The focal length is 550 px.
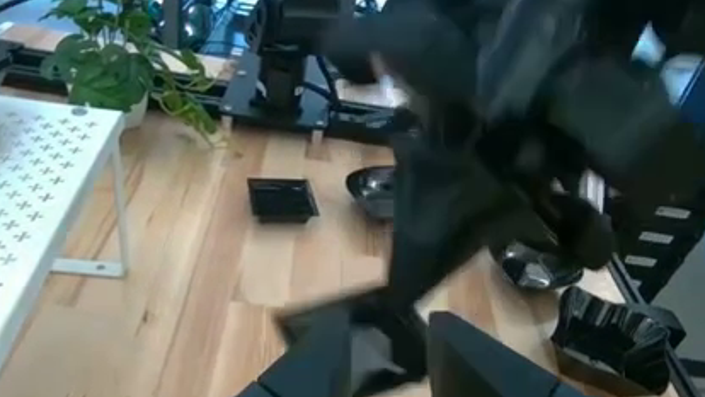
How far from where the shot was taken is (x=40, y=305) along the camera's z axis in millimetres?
389

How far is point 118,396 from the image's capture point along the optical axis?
0.341 meters

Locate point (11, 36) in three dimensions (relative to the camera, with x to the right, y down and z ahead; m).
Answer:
(-0.438, -0.207, 0.712)

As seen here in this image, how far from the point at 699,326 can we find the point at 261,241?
72.56 inches

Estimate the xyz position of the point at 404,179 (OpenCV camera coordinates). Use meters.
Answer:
(0.024, -0.008, 0.261)

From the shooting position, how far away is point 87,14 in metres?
0.554

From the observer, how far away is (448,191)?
0.797ft

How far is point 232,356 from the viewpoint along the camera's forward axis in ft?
1.259

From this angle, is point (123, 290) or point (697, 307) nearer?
point (123, 290)

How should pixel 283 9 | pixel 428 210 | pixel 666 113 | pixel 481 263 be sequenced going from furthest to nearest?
pixel 283 9 > pixel 481 263 > pixel 428 210 > pixel 666 113

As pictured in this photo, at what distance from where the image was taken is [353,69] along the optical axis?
0.220 metres

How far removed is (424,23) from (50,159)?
223 mm

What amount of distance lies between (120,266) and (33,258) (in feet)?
0.649

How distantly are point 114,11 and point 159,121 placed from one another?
0.123 metres

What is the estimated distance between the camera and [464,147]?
234mm

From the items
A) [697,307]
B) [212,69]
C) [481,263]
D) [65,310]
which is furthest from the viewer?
[697,307]

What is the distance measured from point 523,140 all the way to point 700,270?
2.260 metres

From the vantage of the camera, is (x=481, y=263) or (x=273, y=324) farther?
(x=481, y=263)

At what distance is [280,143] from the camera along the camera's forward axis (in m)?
0.646

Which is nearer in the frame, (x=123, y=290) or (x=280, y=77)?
(x=123, y=290)

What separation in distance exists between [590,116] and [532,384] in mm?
180

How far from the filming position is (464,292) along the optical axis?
487mm

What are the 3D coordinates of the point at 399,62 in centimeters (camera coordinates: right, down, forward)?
(1.7, -4.8, 20.1)
